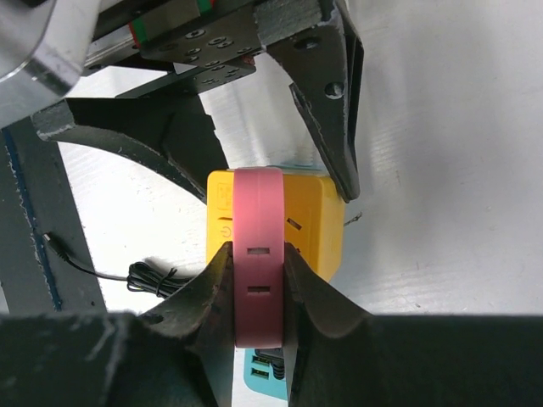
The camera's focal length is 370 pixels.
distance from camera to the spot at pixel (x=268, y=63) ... 10in
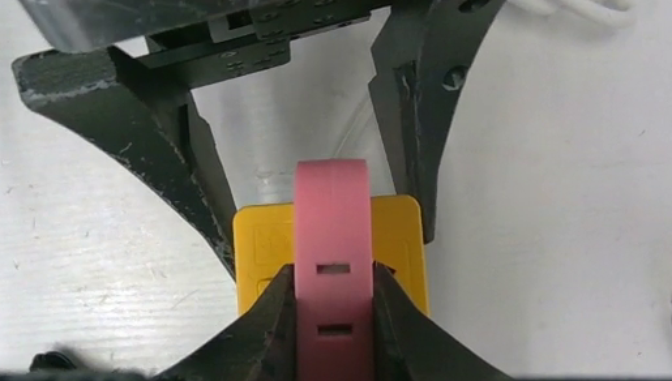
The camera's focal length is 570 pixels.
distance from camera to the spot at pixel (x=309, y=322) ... 5in
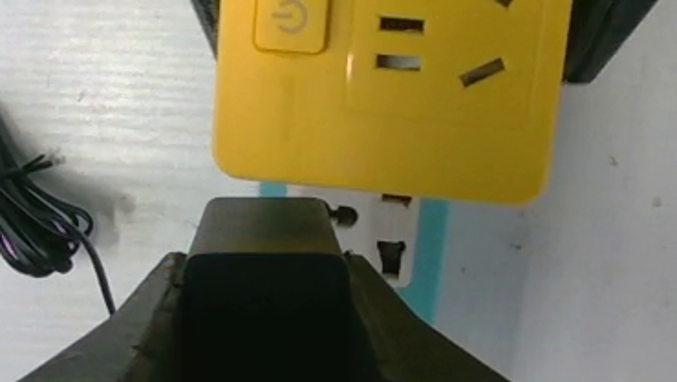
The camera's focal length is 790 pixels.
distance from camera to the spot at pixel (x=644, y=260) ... 9in
